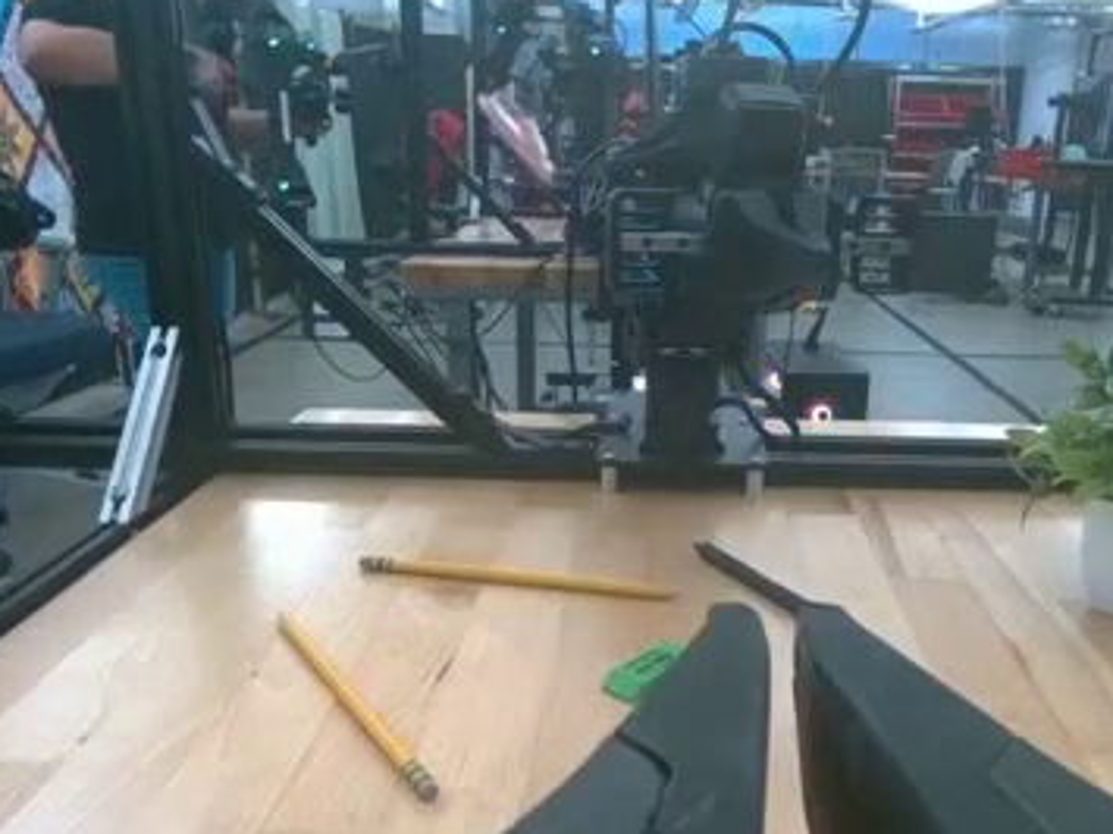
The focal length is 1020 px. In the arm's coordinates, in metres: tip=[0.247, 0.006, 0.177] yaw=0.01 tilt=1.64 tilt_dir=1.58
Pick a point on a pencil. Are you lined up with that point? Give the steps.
Pencil: pixel (358, 707)
Where the gripper would land if it went straight down: below the image
Error right in the image ≈ -0.152 m
Error up in the image ≈ 0.304 m
Image right, in the arm's axes = (cos(yaw), sin(yaw)) = (cos(0.01), sin(0.01)) = (1.000, 0.010)
Image up, in the arm's axes = (-sin(yaw), cos(yaw)) = (-0.010, 1.000)
Move = error right × image right + error up × image up = -0.152 × (1.000, 0.010) + 0.304 × (-0.010, 1.000) = (-0.155, 0.302) m
New position = tip + move = (0.247, 0.006) + (-0.155, 0.302) = (0.092, 0.308) m
Distance to move = √((-0.155)² + 0.302²) = 0.339 m
Lined up (within 0.02 m)? 0.339 ≥ 0.02, so no
